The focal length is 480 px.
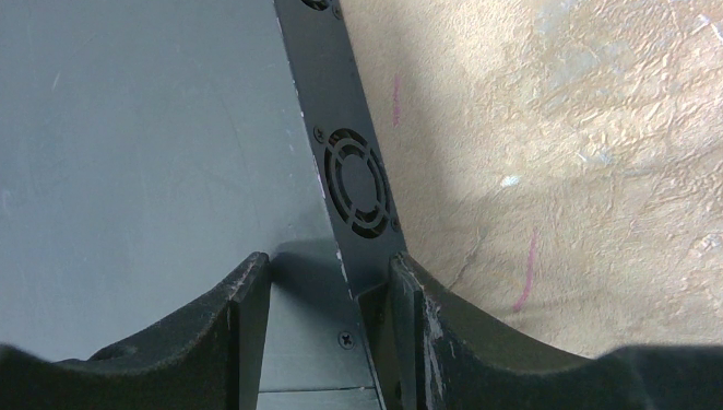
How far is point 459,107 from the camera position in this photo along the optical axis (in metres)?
0.163

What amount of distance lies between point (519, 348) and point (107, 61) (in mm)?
196

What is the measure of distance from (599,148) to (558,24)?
3.9 cm

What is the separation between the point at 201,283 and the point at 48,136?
0.406 ft

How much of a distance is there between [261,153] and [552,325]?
0.355ft

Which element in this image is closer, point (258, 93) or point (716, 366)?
point (716, 366)

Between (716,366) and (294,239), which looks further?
(294,239)

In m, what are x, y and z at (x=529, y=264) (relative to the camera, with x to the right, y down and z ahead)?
(0.054, 0.019, 0.156)

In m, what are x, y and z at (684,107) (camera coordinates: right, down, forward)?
(0.087, -0.026, 0.132)

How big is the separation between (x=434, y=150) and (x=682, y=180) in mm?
73

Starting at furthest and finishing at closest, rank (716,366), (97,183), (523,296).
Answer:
(97,183), (523,296), (716,366)

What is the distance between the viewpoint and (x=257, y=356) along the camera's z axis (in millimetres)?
118

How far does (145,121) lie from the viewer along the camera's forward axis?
184 mm

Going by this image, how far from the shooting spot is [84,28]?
20.0 centimetres

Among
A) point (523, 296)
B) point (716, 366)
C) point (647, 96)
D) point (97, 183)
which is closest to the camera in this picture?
point (716, 366)

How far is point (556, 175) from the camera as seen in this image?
150 millimetres

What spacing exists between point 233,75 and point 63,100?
0.111 m

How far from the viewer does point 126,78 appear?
0.188 meters

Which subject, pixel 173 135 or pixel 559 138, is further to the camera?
pixel 173 135

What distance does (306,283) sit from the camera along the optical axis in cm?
14.7

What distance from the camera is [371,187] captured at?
16.2cm

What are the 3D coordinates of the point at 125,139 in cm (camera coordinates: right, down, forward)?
(-9.9, -2.7, 19.1)

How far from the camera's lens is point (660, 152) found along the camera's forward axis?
0.136 m
